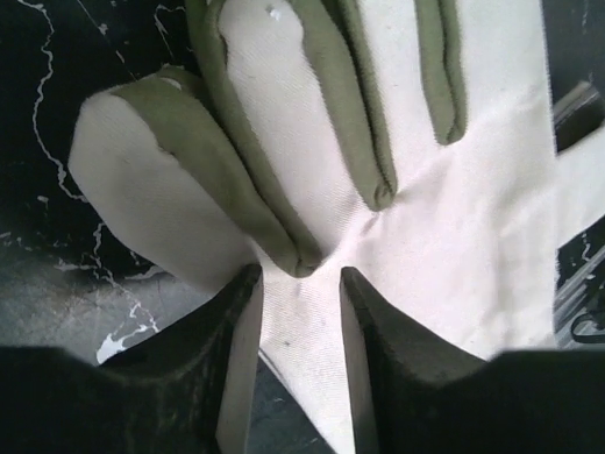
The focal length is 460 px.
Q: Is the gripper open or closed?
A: The gripper is open.
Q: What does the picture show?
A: A white glove with olive-green strips between its fingers lies on a dark, white-veined surface below a black gripper.
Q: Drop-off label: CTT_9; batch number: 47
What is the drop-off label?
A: The drop-off label is CTT_9.
Q: Need to know the nearer one: the surface at (449, 212) or the surface at (510, 267).
A: surface at (449, 212)
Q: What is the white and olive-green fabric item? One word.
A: Glove
